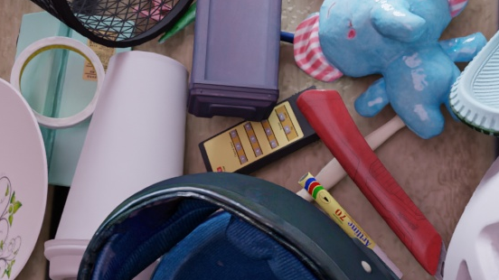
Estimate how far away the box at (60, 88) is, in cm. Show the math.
Edge pixels: (45, 11), (69, 185)
Real size parallel to the image plane ≈ 18.5 cm
Apparent size = √((69 − 45)² + (185 − 11)²) = 176 px
Focal length ≈ 830 px
Depth = focal length × real size ÷ apparent size = 830 × 18.5 ÷ 176 = 87.2 cm
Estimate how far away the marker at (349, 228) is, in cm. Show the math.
Edge pixels: (302, 175), (398, 278)
Real size parallel to the image plane ≈ 13.0 cm
Apparent size = √((398 − 302)² + (278 − 175)²) = 141 px
Depth = focal length × real size ÷ apparent size = 830 × 13.0 ÷ 141 = 76.5 cm
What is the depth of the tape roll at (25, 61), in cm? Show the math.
Edge pixels: (9, 80), (104, 80)
Real size parallel to the image plane ≈ 9.7 cm
Apparent size = 104 − 9 = 95 px
Depth = focal length × real size ÷ apparent size = 830 × 9.7 ÷ 95 = 84.7 cm
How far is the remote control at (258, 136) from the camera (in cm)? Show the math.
Edge pixels: (205, 168), (305, 117)
Real size parallel to the image plane ≈ 11.1 cm
Apparent size = √((305 − 205)² + (168 − 117)²) = 112 px
Depth = focal length × real size ÷ apparent size = 830 × 11.1 ÷ 112 = 82.3 cm
